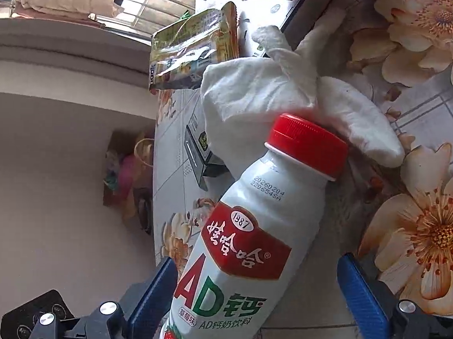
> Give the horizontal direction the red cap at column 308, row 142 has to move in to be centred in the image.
left
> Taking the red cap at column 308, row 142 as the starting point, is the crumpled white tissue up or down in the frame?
up
